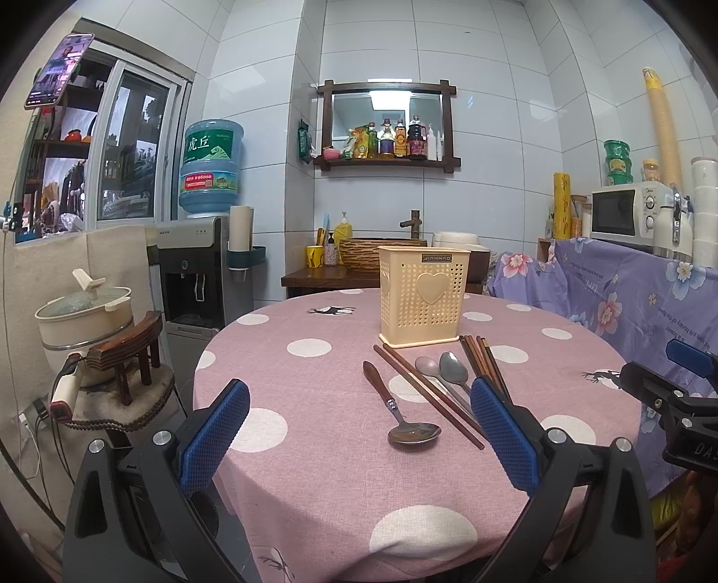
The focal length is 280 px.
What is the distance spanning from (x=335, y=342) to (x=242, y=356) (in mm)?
154

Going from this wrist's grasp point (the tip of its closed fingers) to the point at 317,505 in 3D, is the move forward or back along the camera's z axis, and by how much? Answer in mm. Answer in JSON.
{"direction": "forward", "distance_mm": 24}

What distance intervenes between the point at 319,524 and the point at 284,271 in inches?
42.14

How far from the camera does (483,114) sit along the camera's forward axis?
117.4 cm

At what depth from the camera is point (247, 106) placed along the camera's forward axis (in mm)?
958

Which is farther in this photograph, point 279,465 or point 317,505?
point 279,465

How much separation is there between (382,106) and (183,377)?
1708mm

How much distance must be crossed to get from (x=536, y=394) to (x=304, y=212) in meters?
1.249

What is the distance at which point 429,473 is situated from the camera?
0.603 ft

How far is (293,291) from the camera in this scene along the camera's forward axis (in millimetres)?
1146

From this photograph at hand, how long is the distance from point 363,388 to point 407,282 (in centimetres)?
17.0

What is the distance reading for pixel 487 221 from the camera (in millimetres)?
1338

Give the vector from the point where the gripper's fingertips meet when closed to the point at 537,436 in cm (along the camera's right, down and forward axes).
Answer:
(5.4, 0.7, -6.7)

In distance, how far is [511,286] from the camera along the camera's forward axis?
0.918 metres

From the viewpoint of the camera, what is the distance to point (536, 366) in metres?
0.343

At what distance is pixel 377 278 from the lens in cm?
102.8

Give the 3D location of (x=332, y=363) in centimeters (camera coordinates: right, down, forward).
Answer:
(-3.8, 8.8, 37.7)

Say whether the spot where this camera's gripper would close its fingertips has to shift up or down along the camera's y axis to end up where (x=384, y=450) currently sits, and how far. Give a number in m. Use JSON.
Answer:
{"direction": "down", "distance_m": 0.096}

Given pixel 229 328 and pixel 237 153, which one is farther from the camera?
pixel 237 153

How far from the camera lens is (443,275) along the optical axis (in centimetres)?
41.2

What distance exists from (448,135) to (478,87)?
432 millimetres

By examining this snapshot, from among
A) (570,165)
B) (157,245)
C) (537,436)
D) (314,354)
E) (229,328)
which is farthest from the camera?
(570,165)

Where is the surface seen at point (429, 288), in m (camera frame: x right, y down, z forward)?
(0.107, -0.019, 0.412)

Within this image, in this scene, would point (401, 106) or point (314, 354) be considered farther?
point (401, 106)

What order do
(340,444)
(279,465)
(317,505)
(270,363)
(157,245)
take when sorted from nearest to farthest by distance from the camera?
(317,505) < (279,465) < (340,444) < (270,363) < (157,245)

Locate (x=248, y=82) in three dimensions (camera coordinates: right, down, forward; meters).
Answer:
(-0.530, -1.041, 0.924)

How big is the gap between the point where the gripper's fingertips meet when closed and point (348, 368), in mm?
239
